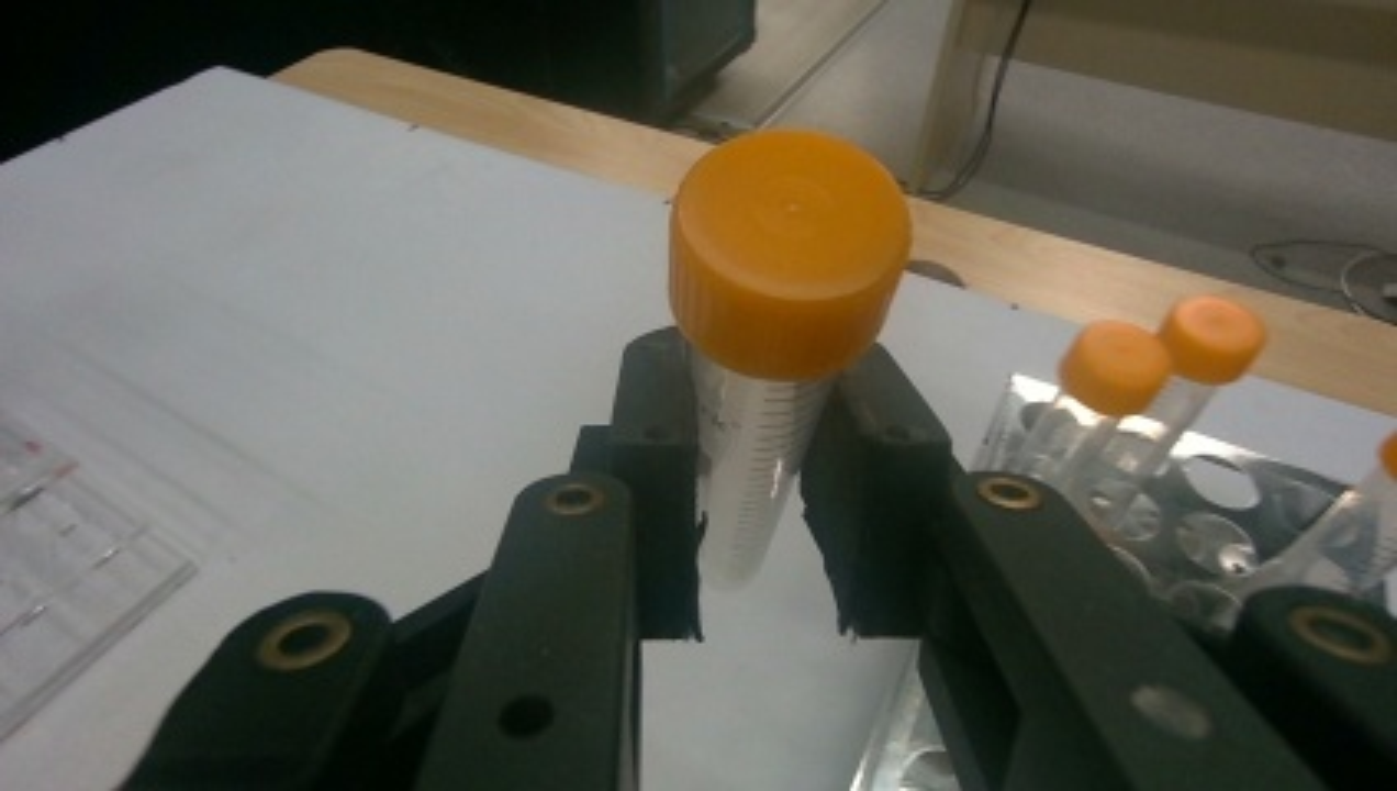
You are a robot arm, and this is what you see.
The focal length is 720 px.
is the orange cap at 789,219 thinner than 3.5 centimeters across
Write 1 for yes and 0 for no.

1

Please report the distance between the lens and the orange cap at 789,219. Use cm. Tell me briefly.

The depth of the orange cap at 789,219 is 6.3 centimeters.

